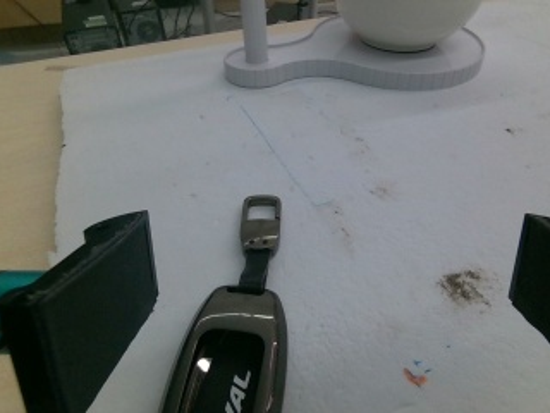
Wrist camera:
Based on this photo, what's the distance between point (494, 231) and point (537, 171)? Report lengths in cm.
Point (494, 231) and point (537, 171) sit about 7.2 cm from each other.
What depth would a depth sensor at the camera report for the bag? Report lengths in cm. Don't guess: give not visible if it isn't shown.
not visible
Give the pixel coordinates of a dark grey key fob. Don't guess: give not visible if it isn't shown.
(232, 357)
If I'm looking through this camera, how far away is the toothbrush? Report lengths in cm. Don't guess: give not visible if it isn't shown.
not visible
